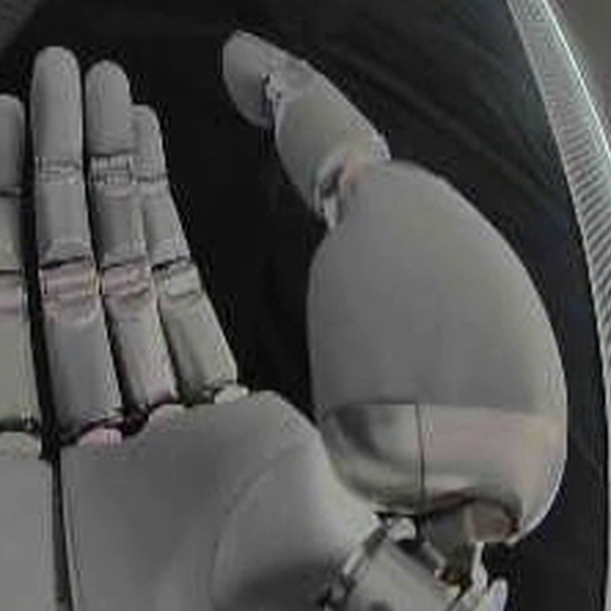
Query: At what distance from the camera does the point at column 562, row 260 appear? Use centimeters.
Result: 130
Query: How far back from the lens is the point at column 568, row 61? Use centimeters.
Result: 153
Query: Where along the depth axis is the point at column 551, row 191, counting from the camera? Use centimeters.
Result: 141
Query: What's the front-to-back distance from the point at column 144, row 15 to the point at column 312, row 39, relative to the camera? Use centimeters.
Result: 23
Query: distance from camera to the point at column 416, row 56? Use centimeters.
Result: 116
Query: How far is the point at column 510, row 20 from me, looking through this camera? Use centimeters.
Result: 184
